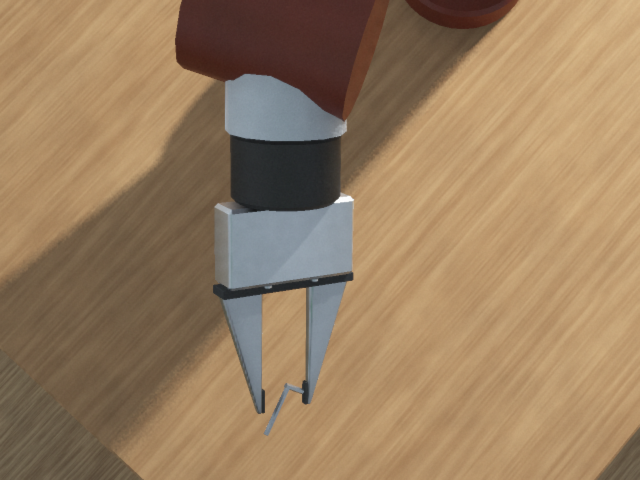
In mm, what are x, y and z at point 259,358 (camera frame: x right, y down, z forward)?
(-39, 77, 769)

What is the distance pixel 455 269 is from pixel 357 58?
0.423 m

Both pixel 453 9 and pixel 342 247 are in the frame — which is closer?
pixel 342 247

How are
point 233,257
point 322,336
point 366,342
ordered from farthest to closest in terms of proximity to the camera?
1. point 366,342
2. point 322,336
3. point 233,257

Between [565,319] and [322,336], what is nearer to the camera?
[322,336]

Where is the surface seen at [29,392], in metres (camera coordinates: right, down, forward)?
(-0.415, 0.218, 1.684)

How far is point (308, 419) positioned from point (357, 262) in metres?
0.149

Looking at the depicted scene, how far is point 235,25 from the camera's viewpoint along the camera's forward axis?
682 millimetres

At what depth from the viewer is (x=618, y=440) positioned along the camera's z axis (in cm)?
103.5

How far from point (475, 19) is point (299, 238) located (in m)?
0.440

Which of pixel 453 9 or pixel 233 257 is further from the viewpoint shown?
pixel 453 9

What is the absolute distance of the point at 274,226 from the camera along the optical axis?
0.741 m

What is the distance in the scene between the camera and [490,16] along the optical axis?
1109mm

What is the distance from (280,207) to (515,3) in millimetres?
501

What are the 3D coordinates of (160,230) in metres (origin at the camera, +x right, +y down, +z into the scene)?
(-0.147, -0.009, 1.085)

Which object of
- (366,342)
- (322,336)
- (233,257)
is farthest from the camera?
(366,342)

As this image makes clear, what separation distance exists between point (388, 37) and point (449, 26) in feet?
0.193

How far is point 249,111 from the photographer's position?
709mm

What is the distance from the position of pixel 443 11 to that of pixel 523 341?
31.4 centimetres

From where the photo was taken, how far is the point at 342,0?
0.675m

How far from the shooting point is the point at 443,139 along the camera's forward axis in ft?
3.621

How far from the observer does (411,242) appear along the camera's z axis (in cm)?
108.0

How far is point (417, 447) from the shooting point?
3.397 ft
